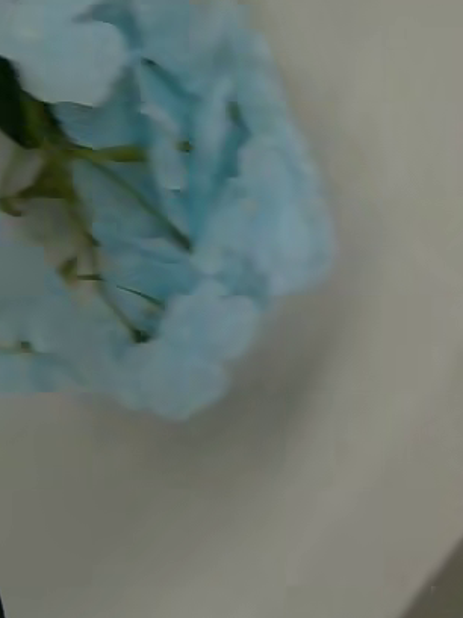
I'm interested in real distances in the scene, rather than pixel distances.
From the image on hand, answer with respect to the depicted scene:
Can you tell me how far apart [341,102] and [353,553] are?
7.12 inches

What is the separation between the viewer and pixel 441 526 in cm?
23.7

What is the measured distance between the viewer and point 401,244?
0.22 metres

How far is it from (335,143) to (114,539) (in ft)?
0.64

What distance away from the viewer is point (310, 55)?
21.3cm

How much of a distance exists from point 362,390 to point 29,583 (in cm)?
18.2

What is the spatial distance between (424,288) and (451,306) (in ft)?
0.04

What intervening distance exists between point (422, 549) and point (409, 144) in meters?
0.16

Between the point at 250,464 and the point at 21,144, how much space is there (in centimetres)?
15.8

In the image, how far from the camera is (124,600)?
10.78 inches

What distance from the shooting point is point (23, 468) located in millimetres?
271

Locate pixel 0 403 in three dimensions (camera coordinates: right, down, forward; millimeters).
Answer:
(-102, 42, 267)

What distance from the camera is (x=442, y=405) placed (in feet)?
0.75

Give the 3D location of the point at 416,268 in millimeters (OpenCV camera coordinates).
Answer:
(69, -15, 220)

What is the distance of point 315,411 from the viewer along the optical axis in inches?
9.40

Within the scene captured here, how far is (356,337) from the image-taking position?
23.0 centimetres

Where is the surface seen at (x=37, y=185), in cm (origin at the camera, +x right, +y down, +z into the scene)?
(-7.9, -5.0, 24.4)

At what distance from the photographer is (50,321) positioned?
0.25 m
